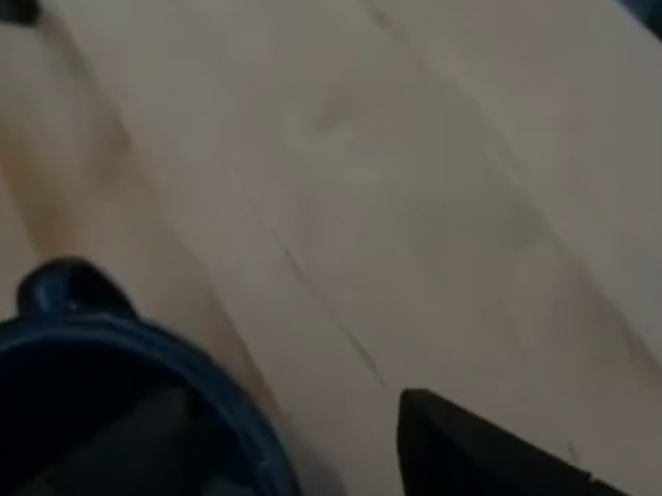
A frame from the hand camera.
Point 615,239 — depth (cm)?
20.5 cm
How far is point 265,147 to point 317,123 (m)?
0.019 m
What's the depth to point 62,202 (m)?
0.251 m
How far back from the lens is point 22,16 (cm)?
28.3 cm
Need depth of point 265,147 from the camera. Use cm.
24.0 cm
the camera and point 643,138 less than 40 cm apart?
Yes
